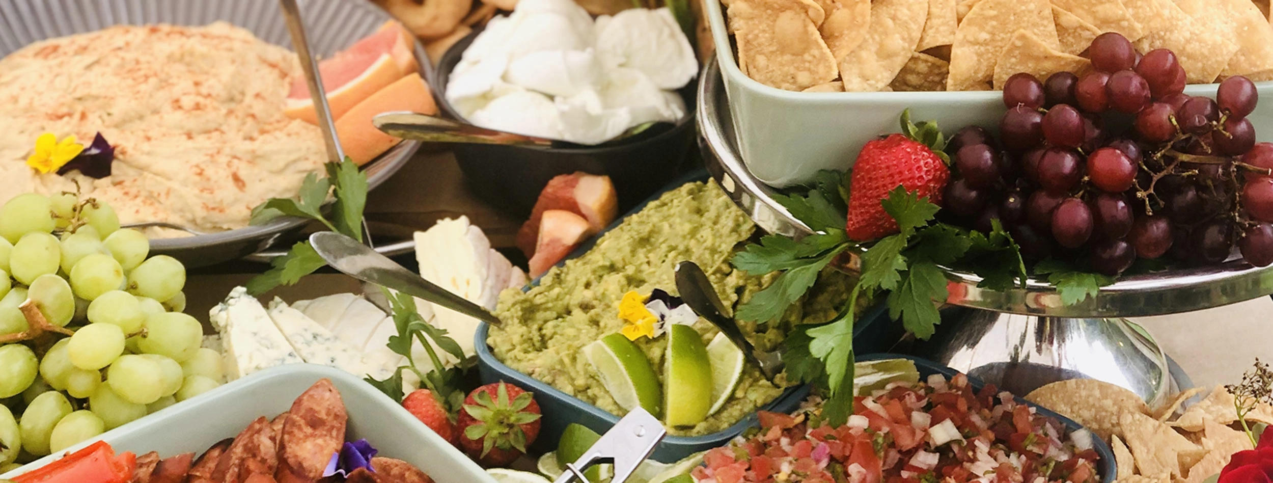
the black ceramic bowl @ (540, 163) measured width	13.9 centimeters
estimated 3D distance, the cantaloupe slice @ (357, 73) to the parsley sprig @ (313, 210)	15.5 centimeters
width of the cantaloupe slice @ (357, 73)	3.4 centimeters
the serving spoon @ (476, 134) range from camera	70.2 centimeters
